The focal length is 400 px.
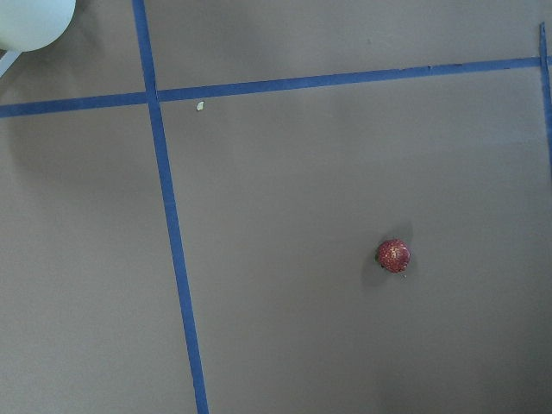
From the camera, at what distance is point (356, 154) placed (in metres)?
0.383

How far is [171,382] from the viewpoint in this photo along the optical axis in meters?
0.358

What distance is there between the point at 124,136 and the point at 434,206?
29.9cm

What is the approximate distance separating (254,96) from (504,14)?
0.274m

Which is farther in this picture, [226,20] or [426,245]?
[426,245]

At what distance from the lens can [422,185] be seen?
1.306ft

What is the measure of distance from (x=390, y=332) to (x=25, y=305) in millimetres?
331

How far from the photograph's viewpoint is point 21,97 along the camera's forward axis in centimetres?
32.2

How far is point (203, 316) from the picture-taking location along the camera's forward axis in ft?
1.185

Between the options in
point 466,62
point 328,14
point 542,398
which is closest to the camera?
point 328,14

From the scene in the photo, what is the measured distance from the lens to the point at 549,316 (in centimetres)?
43.6

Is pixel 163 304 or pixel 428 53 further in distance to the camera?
pixel 428 53

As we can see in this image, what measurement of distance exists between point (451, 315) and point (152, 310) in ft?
0.970

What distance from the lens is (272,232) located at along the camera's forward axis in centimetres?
37.0

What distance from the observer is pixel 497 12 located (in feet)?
1.330

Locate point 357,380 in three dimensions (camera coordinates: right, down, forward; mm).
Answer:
(80, 169, 394)

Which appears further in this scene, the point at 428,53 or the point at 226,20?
the point at 428,53

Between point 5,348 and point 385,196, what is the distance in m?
0.359

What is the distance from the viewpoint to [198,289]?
359mm

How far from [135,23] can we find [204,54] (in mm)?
61

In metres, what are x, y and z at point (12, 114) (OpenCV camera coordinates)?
(-0.213, -0.077, 0.322)

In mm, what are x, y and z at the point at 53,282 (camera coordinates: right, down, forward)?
(-186, 61, 334)

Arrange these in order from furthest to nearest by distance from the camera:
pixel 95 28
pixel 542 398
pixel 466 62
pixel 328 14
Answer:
pixel 542 398, pixel 466 62, pixel 328 14, pixel 95 28
